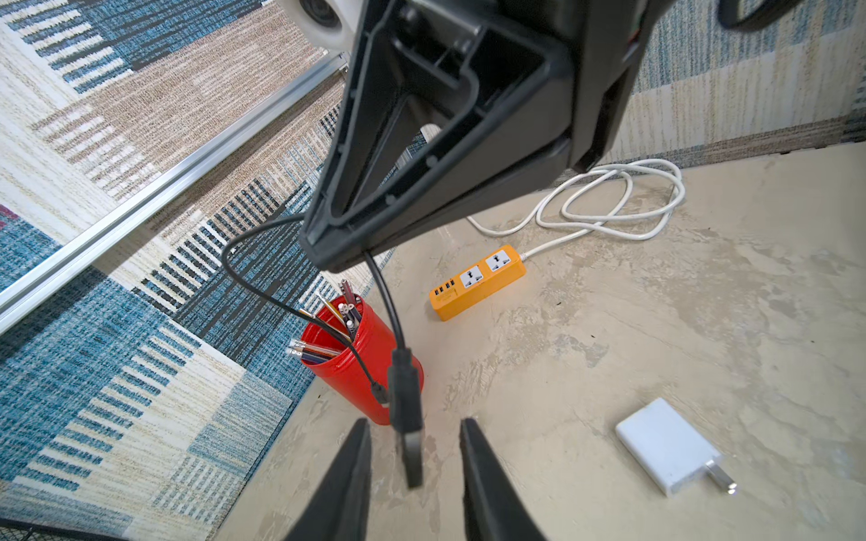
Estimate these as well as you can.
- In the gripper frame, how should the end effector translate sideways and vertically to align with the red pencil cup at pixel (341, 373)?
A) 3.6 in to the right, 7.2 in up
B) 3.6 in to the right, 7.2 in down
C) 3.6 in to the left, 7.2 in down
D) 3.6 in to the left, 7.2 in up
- C
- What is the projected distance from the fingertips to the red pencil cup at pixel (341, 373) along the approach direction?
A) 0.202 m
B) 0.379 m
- A
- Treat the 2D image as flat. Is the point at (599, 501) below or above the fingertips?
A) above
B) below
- B
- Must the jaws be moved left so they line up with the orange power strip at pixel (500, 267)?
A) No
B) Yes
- A
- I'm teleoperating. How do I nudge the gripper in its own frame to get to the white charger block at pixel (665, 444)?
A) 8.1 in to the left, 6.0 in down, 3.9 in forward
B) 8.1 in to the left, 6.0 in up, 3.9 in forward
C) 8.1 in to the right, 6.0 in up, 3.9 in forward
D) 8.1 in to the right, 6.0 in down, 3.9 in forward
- D
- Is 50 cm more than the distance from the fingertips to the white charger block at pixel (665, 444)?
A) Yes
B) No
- A
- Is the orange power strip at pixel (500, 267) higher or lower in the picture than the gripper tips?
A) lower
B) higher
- B
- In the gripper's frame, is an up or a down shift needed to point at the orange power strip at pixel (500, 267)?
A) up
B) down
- B
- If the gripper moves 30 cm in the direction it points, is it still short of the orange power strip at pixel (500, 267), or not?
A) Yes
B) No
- A
